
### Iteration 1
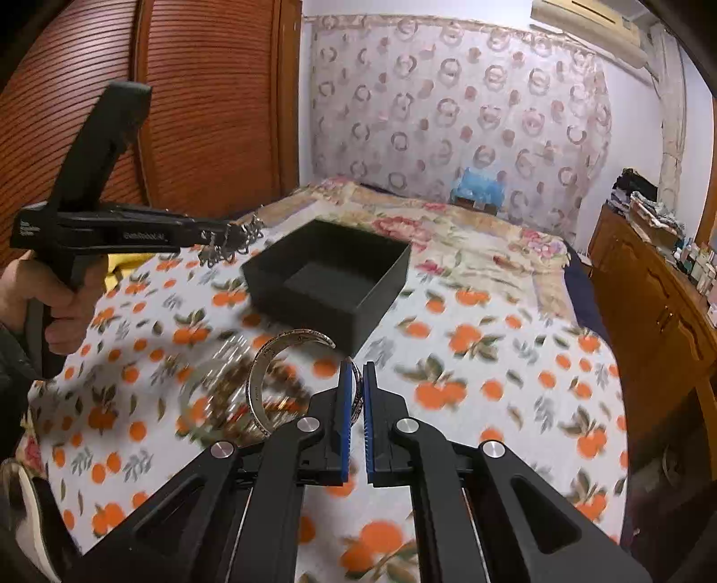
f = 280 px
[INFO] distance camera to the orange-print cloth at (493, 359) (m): 0.239
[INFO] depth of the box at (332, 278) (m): 0.329
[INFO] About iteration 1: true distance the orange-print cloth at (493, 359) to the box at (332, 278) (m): 0.202

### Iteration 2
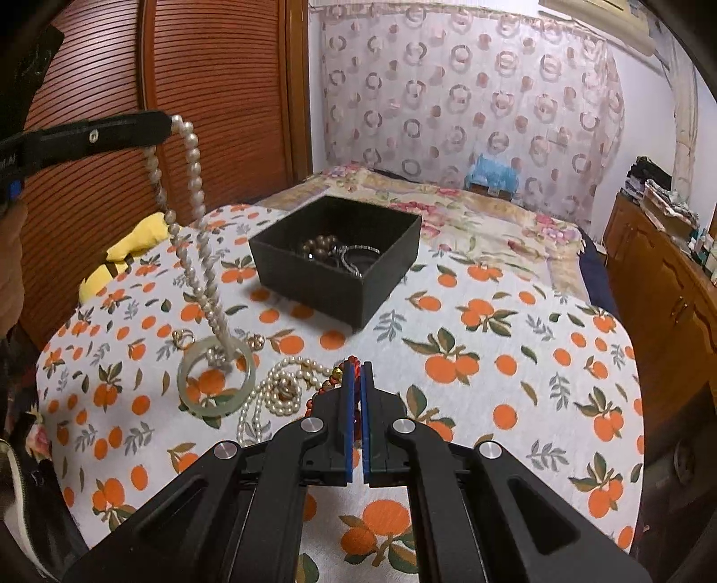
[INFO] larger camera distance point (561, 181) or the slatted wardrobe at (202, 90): point (561, 181)
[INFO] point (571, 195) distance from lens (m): 1.396
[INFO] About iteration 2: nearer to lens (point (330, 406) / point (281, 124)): point (330, 406)
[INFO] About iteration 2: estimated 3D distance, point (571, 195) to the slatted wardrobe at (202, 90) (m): 2.195
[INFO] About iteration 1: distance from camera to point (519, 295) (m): 0.785
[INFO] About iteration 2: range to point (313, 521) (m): 0.125
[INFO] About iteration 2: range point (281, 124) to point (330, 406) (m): 1.413
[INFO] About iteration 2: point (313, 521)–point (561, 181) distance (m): 2.153
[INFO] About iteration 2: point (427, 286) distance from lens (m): 0.280
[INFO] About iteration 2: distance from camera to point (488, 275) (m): 0.290
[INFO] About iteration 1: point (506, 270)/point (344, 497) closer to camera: point (344, 497)
